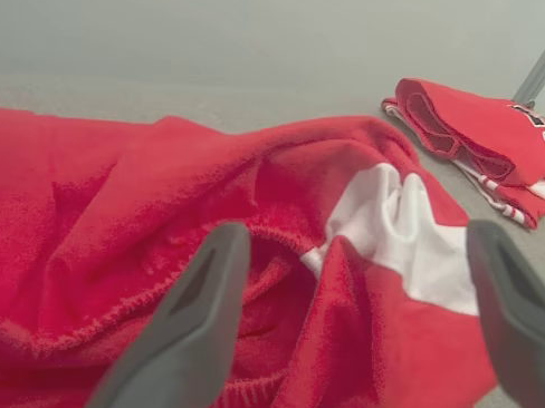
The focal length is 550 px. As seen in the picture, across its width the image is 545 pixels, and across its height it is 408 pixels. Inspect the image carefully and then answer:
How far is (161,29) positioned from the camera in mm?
660

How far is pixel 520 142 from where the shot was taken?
1.483 feet

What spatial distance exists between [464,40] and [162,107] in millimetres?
673

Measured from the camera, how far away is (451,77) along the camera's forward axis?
36.27 inches

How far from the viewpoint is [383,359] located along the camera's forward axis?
0.16m

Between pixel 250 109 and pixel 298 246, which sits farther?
pixel 250 109

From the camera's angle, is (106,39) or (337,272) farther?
(106,39)

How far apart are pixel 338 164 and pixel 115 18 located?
52.4 centimetres

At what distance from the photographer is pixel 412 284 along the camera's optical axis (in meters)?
0.17

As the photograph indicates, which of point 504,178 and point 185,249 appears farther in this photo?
point 504,178

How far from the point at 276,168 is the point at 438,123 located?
28.2 cm

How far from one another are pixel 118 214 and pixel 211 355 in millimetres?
104

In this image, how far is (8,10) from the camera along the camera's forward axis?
1.921ft

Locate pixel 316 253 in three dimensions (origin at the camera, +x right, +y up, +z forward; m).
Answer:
(0.015, -0.016, 0.179)

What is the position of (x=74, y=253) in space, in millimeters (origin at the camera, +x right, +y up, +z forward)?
(-57, -15, 173)

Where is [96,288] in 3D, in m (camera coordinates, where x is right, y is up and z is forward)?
(-0.052, -0.026, 0.178)

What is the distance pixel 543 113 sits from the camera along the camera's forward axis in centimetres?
106.6

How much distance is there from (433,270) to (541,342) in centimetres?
10.5

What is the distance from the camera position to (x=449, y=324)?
0.17 metres

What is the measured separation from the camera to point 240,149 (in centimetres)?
18.3

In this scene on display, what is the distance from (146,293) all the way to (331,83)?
0.69 m

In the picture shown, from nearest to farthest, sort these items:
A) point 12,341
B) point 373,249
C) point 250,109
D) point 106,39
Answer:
point 12,341
point 373,249
point 250,109
point 106,39

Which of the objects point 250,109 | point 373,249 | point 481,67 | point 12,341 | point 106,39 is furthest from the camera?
point 481,67
